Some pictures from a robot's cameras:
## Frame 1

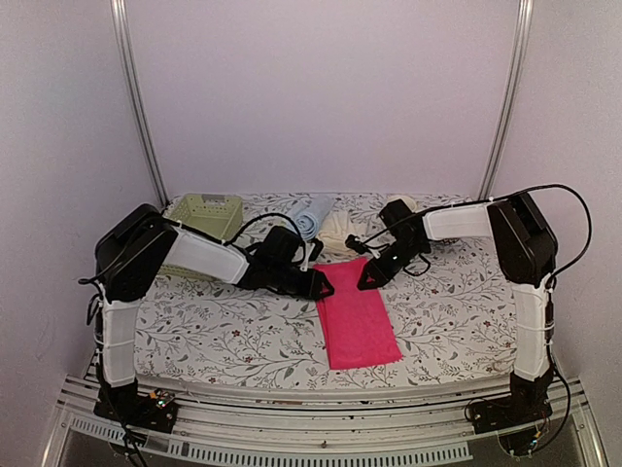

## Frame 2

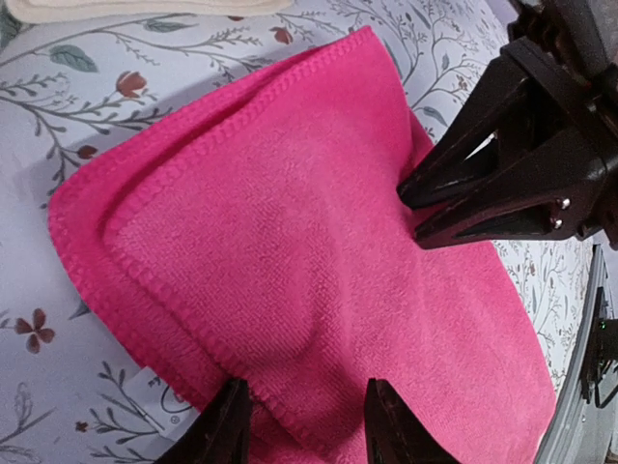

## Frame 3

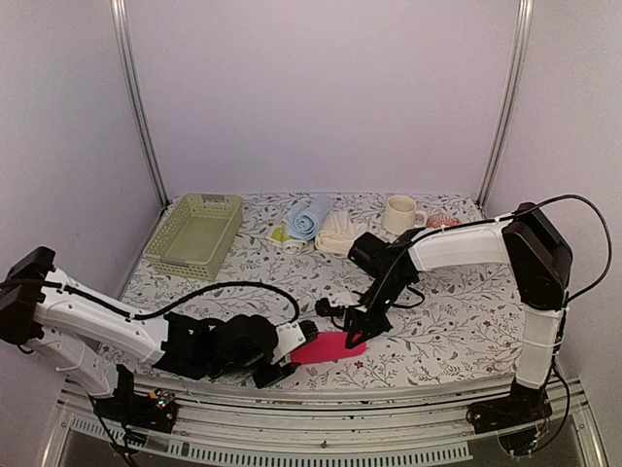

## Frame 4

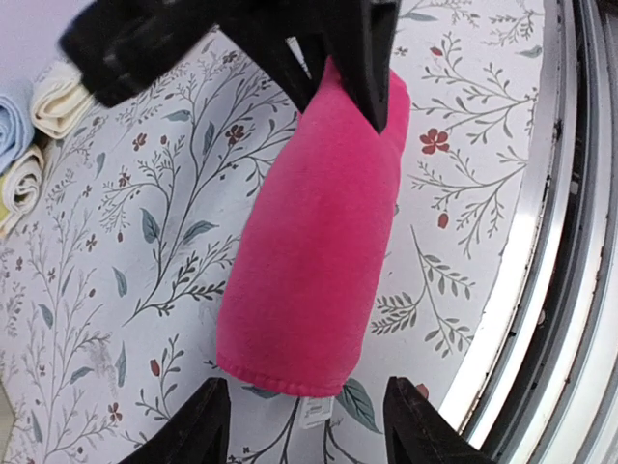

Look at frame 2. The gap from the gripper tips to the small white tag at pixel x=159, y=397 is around 1.8 inches.
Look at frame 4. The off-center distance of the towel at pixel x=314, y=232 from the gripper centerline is 0.1 inches to the right.
